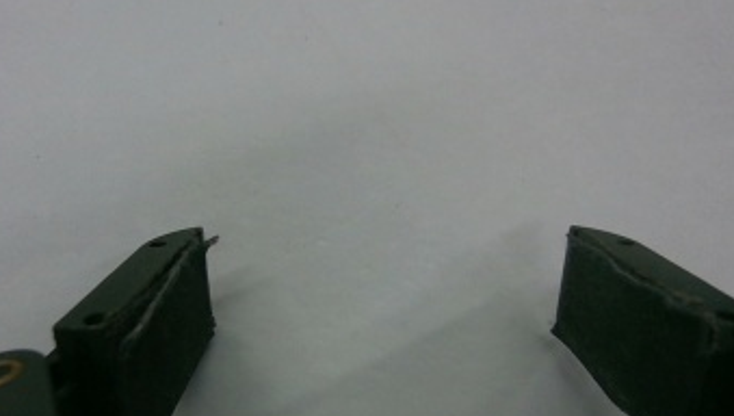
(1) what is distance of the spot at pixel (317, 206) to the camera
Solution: approx. 122 mm
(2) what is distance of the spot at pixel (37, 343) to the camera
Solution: approx. 97 mm
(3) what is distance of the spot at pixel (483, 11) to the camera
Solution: approx. 169 mm
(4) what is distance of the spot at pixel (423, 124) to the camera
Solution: approx. 140 mm
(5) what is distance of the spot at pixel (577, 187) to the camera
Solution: approx. 134 mm
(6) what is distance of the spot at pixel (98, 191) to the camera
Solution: approx. 117 mm
